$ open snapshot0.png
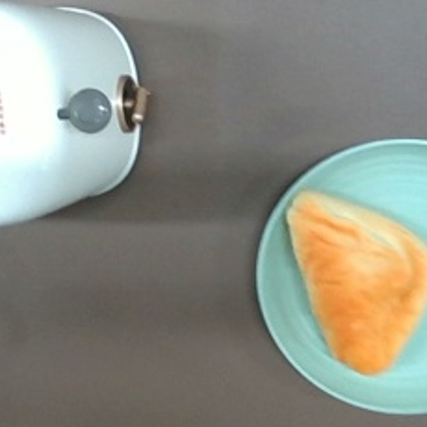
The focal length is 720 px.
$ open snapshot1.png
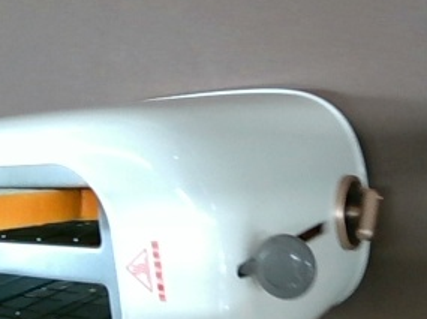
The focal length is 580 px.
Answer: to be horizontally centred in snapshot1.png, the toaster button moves left.
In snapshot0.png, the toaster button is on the left.
